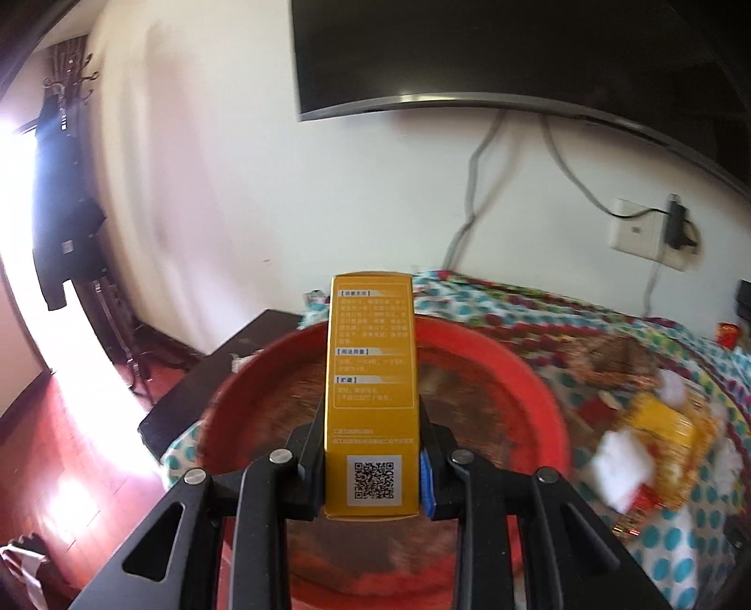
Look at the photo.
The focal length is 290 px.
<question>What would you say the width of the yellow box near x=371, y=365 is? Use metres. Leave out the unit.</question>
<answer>0.029</answer>
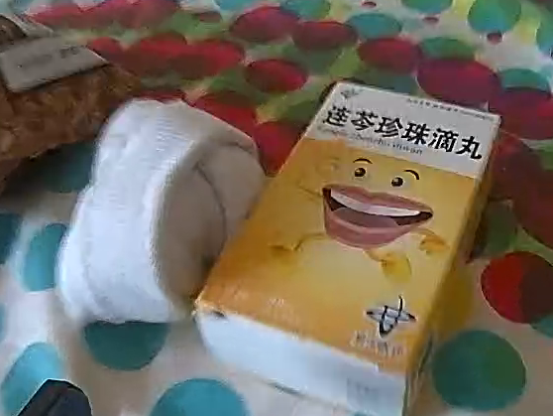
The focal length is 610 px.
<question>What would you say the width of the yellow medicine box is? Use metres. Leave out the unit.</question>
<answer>0.050</answer>
